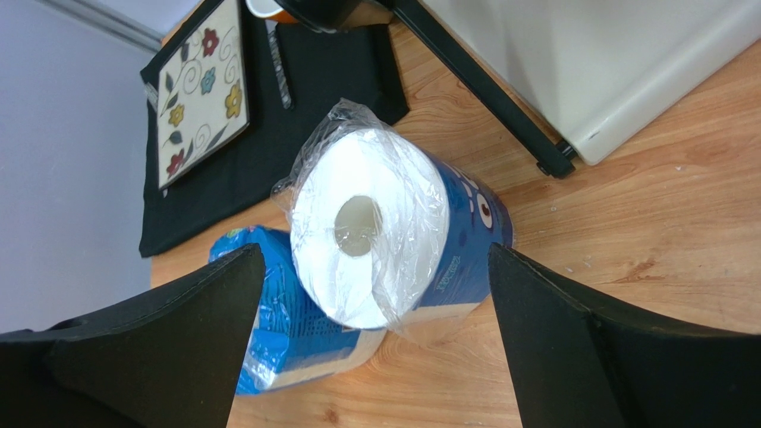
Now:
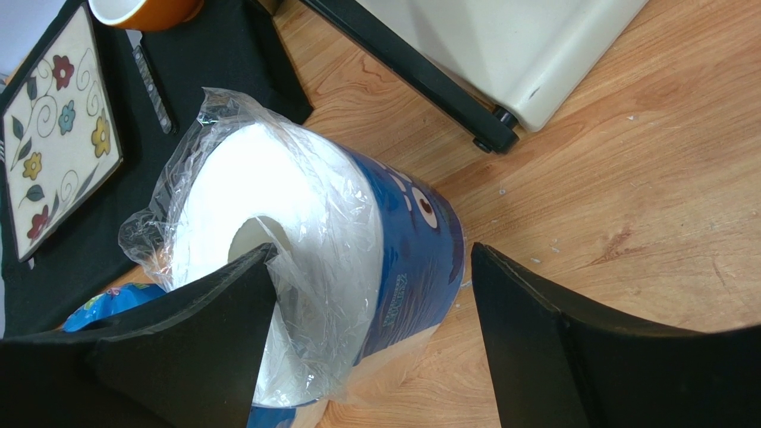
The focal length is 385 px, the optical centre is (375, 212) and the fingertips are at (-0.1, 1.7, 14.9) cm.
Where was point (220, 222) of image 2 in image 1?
[334, 193]
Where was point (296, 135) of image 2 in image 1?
[399, 144]
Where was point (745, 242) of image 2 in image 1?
[751, 291]
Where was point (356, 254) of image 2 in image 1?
[427, 235]
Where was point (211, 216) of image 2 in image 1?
[329, 188]
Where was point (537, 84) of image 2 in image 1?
[597, 128]
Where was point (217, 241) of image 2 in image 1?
[329, 207]
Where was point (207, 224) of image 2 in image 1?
[325, 193]
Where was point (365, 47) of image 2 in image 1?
[458, 76]
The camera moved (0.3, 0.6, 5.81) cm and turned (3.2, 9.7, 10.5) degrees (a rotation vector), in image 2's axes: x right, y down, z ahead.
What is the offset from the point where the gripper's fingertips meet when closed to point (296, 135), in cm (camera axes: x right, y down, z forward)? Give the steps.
Match in image 1: (399, 144)
Lens distortion: small
Without the rotation = (399, 144) rotated by (-3.2, -9.7, -10.5) degrees = (323, 168)
Disparity in y = 168 - 135 = 33 px
Pixels from centre = 168 - 212 = -44 px
Depth = (focal length × move down - pixels from centre × move ahead) / disparity = (385 × 0.6 - (-44) × 5.81) / 33 = (231 - (-255.64)) / 33 = 486.64 / 33 = 14.7 cm
Right of the camera = (x - centre x) × depth / focal length = (296 - 375) × 14.7 / 385 = -3.0 cm
Down from the camera = (y - centre y) × depth / focal length = (135 - 212) × 14.7 / 385 = -2.9 cm
Offset = (right, down, depth) - fingertips = (-3.0, -2.9, 14.7) - (-0.1, 1.7, 14.9) = (-2.9, -4.6, -0.2) cm
Between the fingers? no
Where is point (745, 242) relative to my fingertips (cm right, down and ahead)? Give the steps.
Match in image 1: (751, 291)
Lens distortion: small
Without the rotation = (751, 291) rotated by (-3.2, -9.7, -10.5) degrees = (652, 246)
Disparity in x = 652 - 745 = -93 px
Pixels from centre = 652 - 375 = 277 px
Depth = (focal length × move right - pixels from centre × move ahead) / disparity = (385 × 0.3 - 277 × 5.81) / (-93) = (115.5 - 1609.37) / (-93) = -1493.87 / (-93) = 16.1 cm
Right of the camera ≈ 15.7 cm
Down from the camera ≈ 1.3 cm
Offset = (right, down, depth) - fingertips = (15.7, 1.3, 16.1) - (-0.1, 1.7, 14.9) = (15.8, -0.4, 1.2) cm
Between the fingers? no
